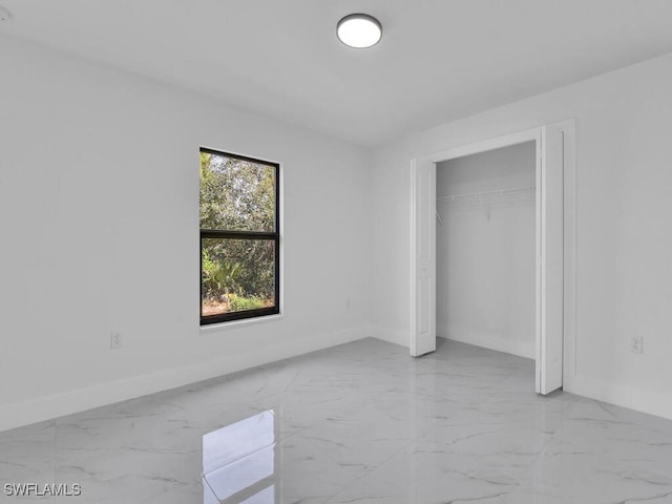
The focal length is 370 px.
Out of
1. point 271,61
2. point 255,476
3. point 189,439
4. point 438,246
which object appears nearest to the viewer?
point 255,476

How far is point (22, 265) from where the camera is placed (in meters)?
2.41

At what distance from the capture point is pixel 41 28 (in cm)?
230

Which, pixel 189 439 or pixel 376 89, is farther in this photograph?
pixel 376 89

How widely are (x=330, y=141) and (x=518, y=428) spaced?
3379 mm

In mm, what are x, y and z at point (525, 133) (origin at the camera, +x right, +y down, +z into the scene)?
(1573, -980, 3086)

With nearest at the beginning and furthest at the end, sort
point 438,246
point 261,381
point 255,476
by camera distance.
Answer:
point 255,476 < point 261,381 < point 438,246

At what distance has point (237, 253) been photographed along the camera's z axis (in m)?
3.63

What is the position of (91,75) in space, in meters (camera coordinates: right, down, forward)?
(-1.76, -1.28, 2.69)

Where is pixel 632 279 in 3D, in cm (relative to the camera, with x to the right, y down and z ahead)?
(215, 20, 270)

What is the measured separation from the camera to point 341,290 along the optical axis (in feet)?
14.8

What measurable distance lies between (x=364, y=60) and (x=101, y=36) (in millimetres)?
1723

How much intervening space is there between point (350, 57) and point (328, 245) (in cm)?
217

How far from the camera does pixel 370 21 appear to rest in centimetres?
214

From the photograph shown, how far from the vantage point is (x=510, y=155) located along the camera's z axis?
157 inches

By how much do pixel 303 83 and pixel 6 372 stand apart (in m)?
2.87

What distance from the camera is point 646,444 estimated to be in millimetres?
2184

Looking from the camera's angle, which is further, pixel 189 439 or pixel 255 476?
pixel 189 439

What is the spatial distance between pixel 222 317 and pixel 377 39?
8.63ft

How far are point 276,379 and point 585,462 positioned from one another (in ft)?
7.39

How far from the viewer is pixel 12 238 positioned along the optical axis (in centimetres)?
238

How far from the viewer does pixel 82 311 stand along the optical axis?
2643 mm

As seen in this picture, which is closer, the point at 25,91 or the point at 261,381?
the point at 25,91
